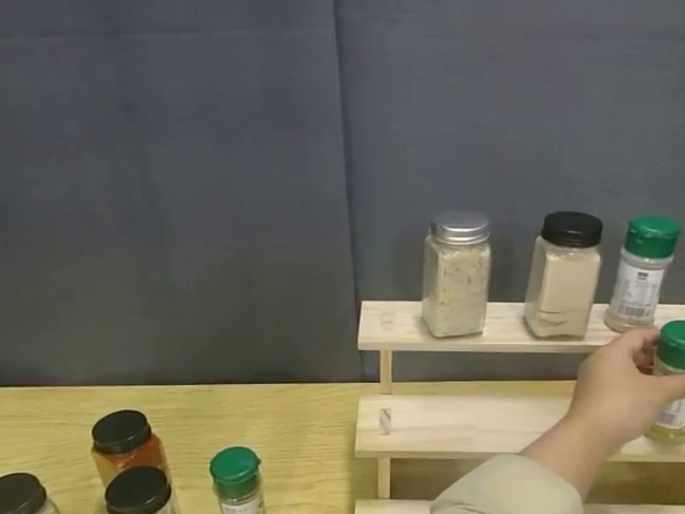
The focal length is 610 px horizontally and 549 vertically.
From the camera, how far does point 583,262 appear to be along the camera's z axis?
430mm

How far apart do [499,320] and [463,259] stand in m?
0.09

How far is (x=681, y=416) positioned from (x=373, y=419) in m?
0.23

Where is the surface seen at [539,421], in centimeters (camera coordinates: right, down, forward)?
(15.0, 13.7, 44.7)

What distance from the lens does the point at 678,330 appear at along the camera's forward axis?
1.332ft

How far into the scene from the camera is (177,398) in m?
0.67

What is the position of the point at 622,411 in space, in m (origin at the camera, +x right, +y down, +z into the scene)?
(0.171, 0.104, 0.355)

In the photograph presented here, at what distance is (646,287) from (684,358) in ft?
0.23

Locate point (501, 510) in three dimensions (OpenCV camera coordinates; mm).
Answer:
(80, 141, 295)

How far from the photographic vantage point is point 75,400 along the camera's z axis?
666 mm

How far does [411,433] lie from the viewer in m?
0.45

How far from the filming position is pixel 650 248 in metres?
0.43

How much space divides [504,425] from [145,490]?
0.27 m

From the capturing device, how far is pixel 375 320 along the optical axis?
1.640 feet

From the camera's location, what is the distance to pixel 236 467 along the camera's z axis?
1.490 feet

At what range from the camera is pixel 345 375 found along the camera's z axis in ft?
2.17
